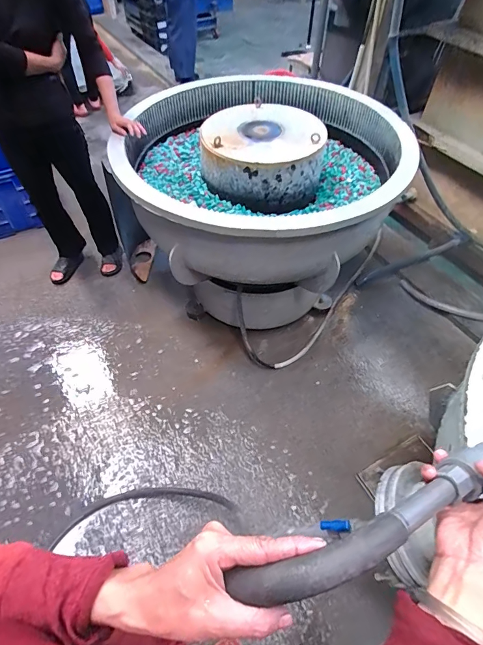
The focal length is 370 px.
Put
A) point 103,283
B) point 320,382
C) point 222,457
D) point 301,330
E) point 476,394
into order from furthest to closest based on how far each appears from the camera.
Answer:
1. point 103,283
2. point 301,330
3. point 320,382
4. point 222,457
5. point 476,394

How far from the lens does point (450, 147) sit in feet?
6.522

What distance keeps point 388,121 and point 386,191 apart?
483 mm

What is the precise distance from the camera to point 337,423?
1495mm

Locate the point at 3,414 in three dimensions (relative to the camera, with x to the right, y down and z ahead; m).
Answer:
(-0.958, 0.368, 1.510)

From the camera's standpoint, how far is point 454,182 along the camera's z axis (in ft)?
6.885

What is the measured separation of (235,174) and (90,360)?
3.274 ft

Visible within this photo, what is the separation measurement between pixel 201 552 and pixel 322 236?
3.200ft

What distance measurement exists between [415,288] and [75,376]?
1.675m

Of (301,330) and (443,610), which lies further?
(301,330)

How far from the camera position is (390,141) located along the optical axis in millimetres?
1419

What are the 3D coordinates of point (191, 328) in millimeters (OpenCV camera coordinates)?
(-237, 29, 1762)

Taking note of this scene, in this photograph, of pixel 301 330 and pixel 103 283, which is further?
pixel 103 283

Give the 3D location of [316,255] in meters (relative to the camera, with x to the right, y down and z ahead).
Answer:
(0.235, -0.212, 1.182)

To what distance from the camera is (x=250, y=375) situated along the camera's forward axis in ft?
5.251

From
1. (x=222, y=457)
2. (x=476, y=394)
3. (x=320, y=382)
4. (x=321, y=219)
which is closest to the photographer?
(x=476, y=394)

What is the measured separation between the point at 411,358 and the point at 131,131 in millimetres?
1447

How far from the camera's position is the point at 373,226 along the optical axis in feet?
4.001

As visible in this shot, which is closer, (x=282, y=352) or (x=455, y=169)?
(x=282, y=352)

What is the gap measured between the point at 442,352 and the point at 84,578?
1.701 meters

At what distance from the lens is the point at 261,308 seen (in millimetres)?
1614

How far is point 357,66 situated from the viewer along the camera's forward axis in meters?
2.083

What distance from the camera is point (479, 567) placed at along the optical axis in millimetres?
287
